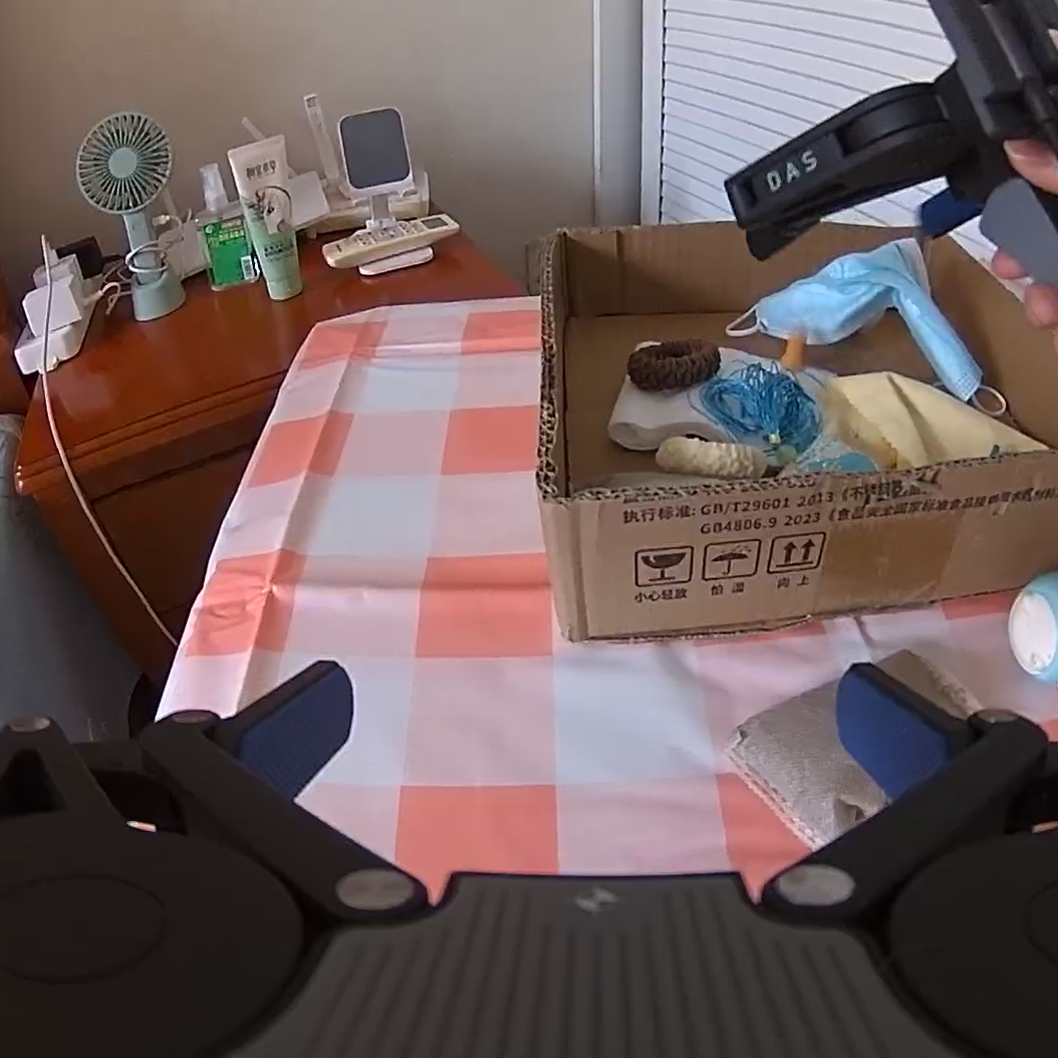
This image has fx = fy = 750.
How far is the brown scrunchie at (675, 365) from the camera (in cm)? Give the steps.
Actual size ~ 4.7 cm
Opposite edges: (626, 366), (720, 366)
Apparent size = 720 - 626 = 94 px
Distance from the camera = focal length * actual size / apparent size = 750 * 4.7 / 94 = 37.5 cm
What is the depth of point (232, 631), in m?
0.296
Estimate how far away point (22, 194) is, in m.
0.650
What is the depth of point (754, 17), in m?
0.712
